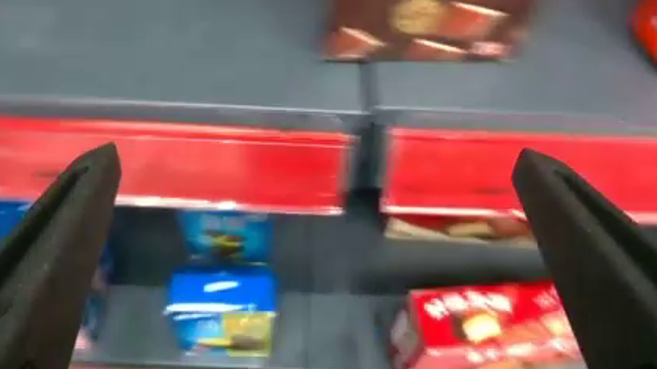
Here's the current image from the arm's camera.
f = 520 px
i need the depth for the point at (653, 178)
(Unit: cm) 24.1cm
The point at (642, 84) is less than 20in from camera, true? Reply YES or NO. YES
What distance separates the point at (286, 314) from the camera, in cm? 61.0cm
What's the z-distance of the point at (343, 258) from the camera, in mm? 658mm
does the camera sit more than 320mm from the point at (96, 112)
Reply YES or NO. NO
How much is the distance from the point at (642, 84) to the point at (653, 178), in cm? 4.4cm
